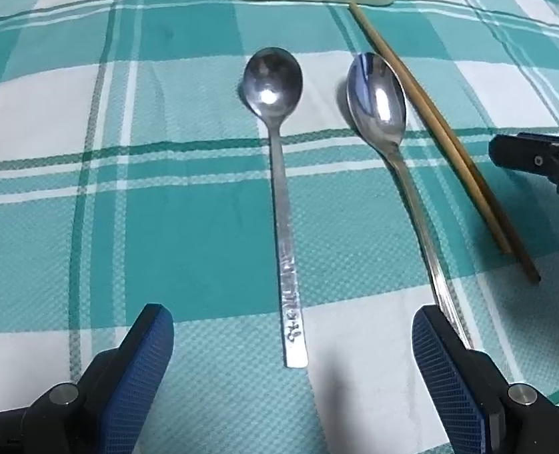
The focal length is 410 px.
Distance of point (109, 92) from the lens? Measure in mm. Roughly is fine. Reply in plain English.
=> I'd estimate 229 mm.
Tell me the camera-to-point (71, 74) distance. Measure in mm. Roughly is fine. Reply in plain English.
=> The camera is 234 mm from point (71, 74).
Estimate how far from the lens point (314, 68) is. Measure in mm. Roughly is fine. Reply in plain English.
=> 260 mm.
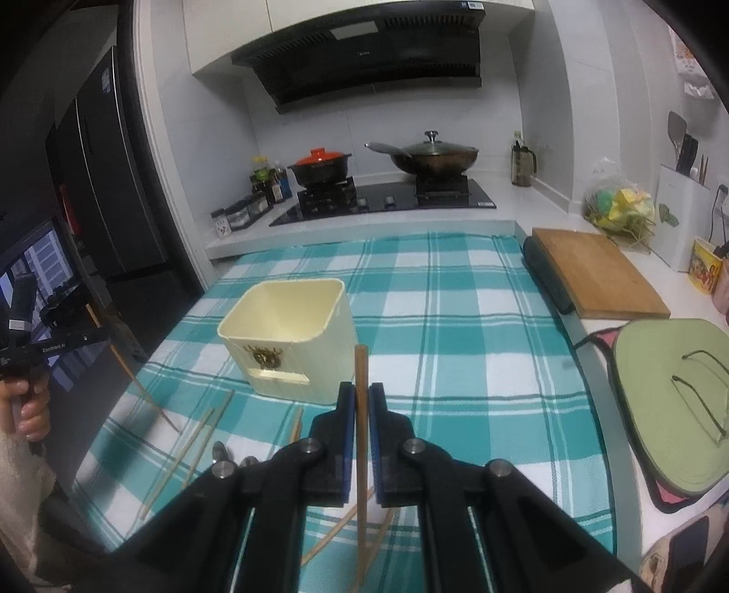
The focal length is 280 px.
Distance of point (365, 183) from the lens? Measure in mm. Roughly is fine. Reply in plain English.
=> I'd estimate 1182 mm.
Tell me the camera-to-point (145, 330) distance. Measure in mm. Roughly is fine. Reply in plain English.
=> The camera is 1295 mm from point (145, 330).
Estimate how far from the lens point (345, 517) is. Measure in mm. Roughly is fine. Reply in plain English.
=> 243 mm.
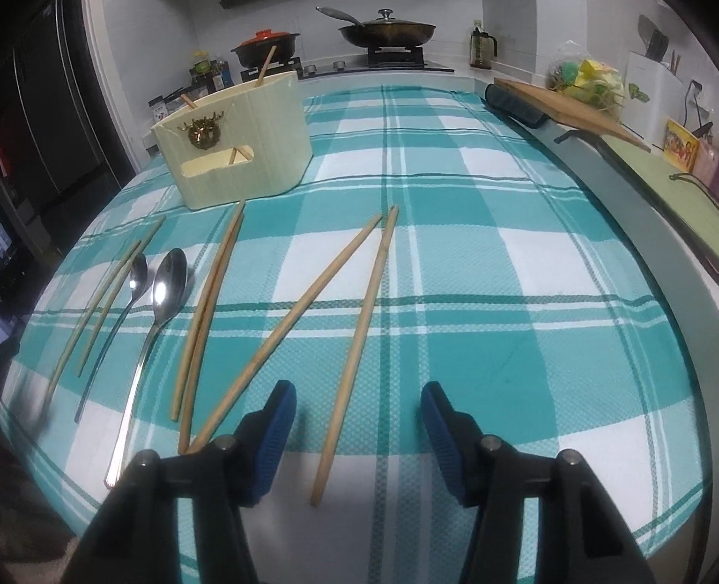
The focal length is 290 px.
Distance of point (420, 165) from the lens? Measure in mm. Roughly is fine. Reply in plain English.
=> I'd estimate 310 mm.
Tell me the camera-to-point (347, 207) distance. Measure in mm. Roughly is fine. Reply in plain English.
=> The camera is 263 mm from point (347, 207).
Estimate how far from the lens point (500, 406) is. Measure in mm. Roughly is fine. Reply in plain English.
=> 132 mm.
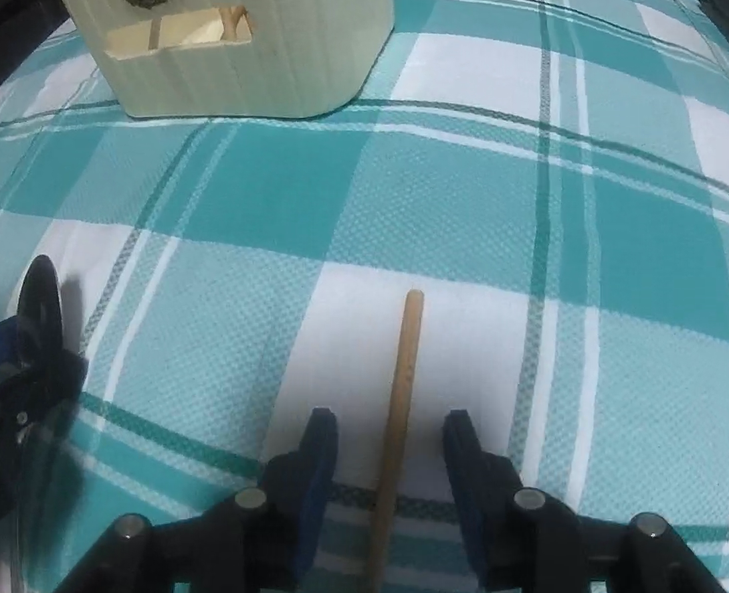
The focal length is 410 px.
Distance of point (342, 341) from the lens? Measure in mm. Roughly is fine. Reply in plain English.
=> I'd estimate 138 mm.
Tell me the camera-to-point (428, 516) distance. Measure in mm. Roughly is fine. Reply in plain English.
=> The camera is 111 mm from point (428, 516).
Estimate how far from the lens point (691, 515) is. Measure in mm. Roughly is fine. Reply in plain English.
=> 96 mm.
